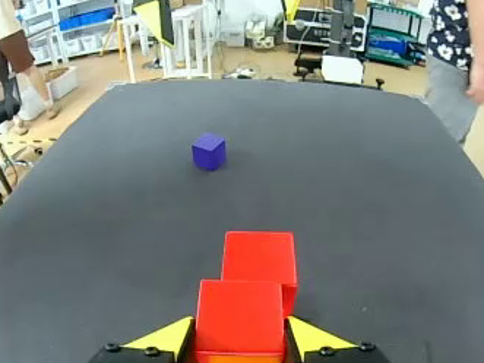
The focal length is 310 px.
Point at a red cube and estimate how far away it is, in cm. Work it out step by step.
Pixel: (256, 255)
Edges: (222, 273), (296, 273)
Span in the image = 296 − 222 = 74 px
Actual span ≈ 3.0 cm
Depth = focal length × actual span ÷ span in the image = 310 × 3.0 ÷ 74 = 12.6 cm
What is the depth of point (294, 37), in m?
2.934
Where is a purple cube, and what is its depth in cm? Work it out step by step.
Pixel: (209, 145)
Edges: (208, 133), (208, 170)
Span in the image = 170 − 133 = 37 px
Actual span ≈ 4.5 cm
Depth = focal length × actual span ÷ span in the image = 310 × 4.5 ÷ 37 = 37.7 cm
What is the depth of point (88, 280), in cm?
25.2
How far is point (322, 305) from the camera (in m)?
0.239
